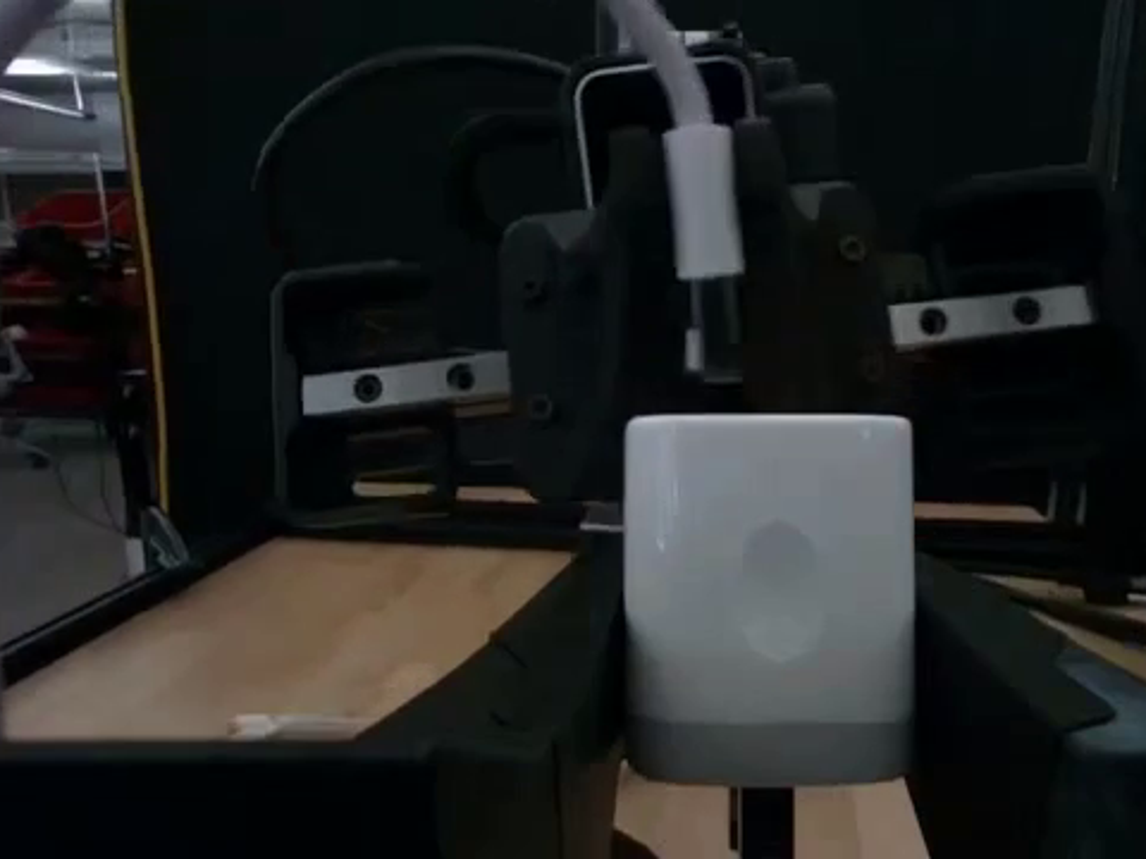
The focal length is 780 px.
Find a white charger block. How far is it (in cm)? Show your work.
Location: (769, 521)
Opposite edges: (768, 416), (768, 786)
Size in pixels = 786 - 416 = 370 px
Physical size ~ 4.0 cm
Depth = focal length * physical size / size in pixels = 780 * 4.0 / 370 = 8.4 cm
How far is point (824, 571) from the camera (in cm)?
8.4
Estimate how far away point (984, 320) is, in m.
0.161
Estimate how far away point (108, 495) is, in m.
2.829
